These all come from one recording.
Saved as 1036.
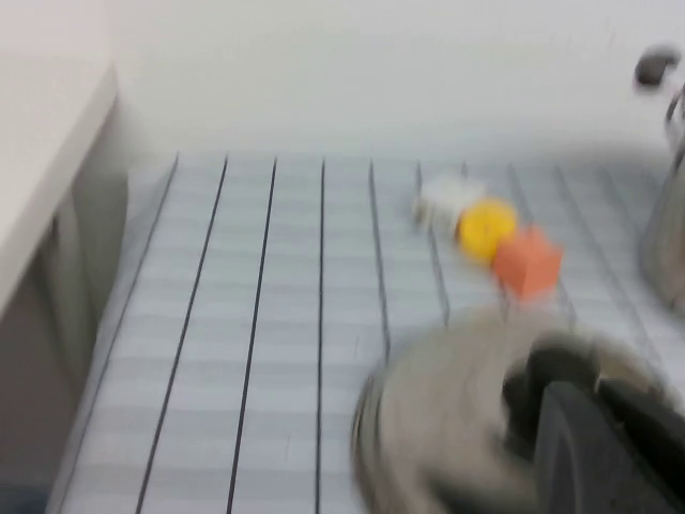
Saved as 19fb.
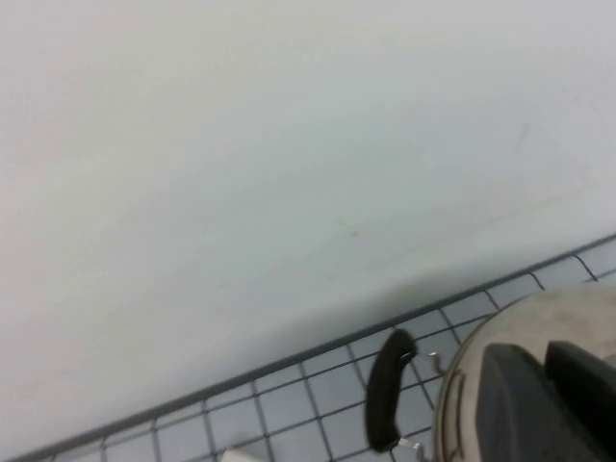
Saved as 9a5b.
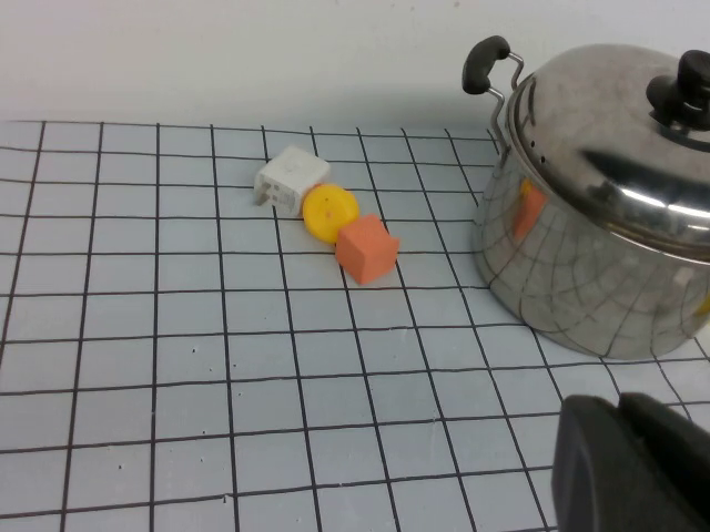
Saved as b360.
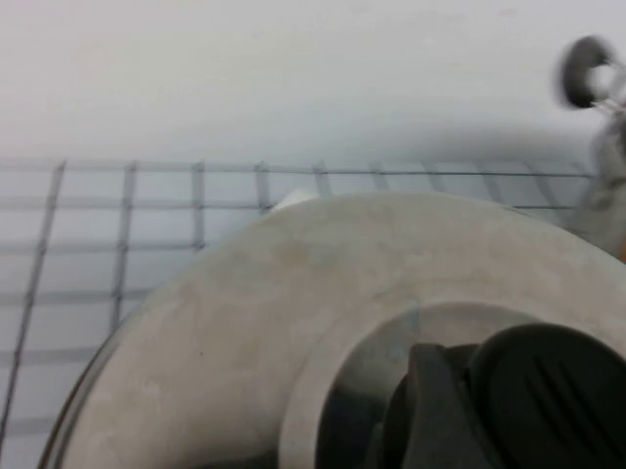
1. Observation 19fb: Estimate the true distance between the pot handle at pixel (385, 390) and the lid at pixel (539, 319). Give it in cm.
~11.6 centimeters.
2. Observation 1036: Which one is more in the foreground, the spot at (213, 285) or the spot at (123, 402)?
The spot at (123, 402).
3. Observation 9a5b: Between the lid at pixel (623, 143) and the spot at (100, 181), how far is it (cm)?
~41.0 centimeters.
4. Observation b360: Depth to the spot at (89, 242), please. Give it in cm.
~40.9 centimeters.
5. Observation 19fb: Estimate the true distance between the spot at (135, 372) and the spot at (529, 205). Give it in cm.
~39.2 centimeters.
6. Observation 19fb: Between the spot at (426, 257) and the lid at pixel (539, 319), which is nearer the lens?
The lid at pixel (539, 319).
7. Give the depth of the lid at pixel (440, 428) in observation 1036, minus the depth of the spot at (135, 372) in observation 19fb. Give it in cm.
-15.7 centimeters.
